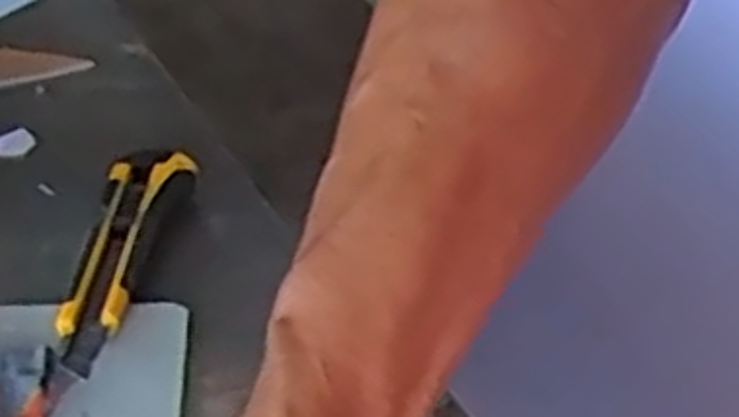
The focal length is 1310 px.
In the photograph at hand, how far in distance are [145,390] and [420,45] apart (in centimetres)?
27.2

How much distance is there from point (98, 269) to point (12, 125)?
0.15 meters

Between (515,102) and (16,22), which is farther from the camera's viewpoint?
(16,22)

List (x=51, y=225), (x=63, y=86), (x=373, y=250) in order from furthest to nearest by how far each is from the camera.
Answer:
(x=63, y=86)
(x=51, y=225)
(x=373, y=250)

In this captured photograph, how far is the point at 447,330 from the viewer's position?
1.123ft

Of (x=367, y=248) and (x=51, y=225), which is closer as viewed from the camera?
(x=367, y=248)

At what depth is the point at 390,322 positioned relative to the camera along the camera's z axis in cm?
32.8

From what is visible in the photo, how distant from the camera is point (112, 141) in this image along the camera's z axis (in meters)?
0.69

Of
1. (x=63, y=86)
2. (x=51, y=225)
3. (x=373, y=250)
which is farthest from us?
(x=63, y=86)

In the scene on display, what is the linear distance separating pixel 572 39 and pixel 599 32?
0.034 feet

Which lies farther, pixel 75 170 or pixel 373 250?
pixel 75 170

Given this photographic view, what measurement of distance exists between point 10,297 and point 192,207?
0.336ft

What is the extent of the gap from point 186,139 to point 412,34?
34.4 cm

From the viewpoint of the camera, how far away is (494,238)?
352 millimetres

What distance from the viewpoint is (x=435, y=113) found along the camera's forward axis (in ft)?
1.15

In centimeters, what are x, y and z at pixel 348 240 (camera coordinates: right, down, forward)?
(-0.5, 0.8, 33.2)

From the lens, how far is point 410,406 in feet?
1.09

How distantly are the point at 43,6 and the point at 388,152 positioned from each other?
52.0 cm

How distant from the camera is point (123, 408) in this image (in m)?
0.57

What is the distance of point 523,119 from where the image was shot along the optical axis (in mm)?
357

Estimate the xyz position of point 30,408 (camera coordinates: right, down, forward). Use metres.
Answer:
(-0.146, 0.086, 0.550)

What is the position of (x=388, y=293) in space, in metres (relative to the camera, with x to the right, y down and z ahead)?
(0.005, 0.021, 0.328)

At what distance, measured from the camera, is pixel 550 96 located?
0.36 metres
